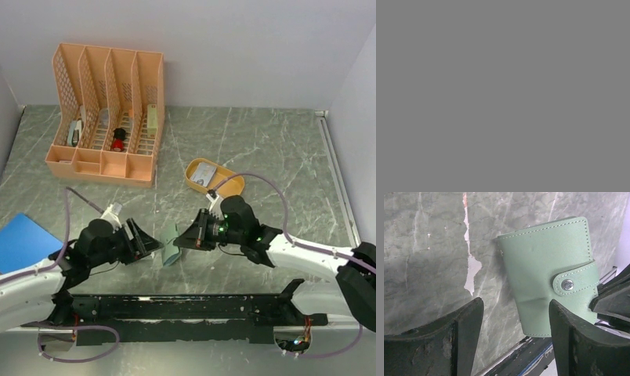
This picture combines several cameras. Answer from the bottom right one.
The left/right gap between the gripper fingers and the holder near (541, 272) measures 2.3 cm to the right.
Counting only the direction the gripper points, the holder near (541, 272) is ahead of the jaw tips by 2.2 cm.
